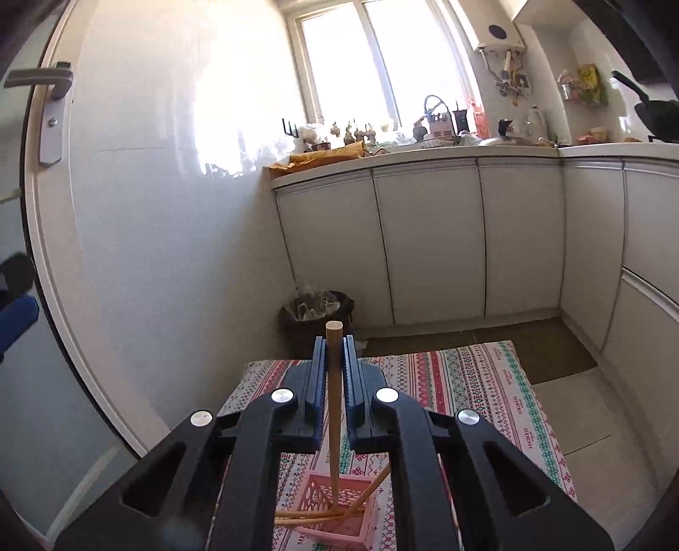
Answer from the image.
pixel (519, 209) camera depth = 77.7 cm
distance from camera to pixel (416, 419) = 6.6 cm
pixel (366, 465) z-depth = 30.5 cm
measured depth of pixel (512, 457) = 4.5 cm
